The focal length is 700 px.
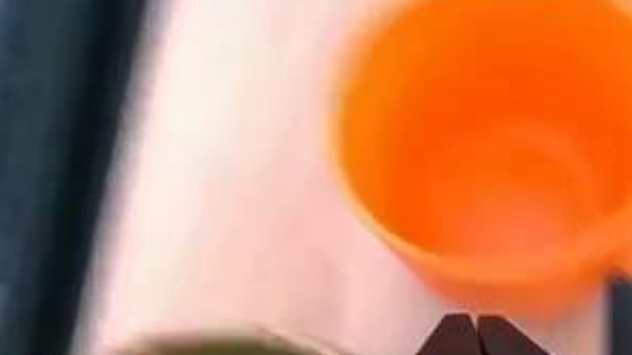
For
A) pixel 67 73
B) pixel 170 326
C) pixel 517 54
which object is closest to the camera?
pixel 517 54

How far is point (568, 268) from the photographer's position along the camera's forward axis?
15.9 centimetres

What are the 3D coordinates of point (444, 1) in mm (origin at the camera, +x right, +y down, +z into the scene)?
(36, -49, 192)

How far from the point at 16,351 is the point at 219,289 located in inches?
4.95

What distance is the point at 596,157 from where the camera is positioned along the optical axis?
23.2 centimetres

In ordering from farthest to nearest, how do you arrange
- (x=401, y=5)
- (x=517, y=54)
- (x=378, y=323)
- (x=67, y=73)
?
(x=67, y=73), (x=378, y=323), (x=517, y=54), (x=401, y=5)

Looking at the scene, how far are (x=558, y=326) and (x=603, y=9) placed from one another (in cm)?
11.3

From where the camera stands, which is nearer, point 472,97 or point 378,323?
point 472,97

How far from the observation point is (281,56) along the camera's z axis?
0.306 m

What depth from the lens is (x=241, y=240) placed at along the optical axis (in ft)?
0.921

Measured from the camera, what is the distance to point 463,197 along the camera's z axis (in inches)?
9.86

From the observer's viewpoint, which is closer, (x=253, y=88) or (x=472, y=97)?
(x=472, y=97)

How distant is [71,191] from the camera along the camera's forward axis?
0.362 metres

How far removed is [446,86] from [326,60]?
8.8cm

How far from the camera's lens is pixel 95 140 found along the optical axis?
1.226ft

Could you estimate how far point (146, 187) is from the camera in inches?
11.93

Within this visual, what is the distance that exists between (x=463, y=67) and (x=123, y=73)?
224 mm

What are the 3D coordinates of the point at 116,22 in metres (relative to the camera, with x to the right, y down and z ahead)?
(-0.105, -0.083, 0.399)

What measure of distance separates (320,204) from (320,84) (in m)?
0.053

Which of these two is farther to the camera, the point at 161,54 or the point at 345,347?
the point at 161,54

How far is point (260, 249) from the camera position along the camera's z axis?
277 millimetres

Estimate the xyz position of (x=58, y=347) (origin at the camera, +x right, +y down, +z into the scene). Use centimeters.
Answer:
(-12.0, 8.1, 33.9)

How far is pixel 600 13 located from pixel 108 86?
27.6cm
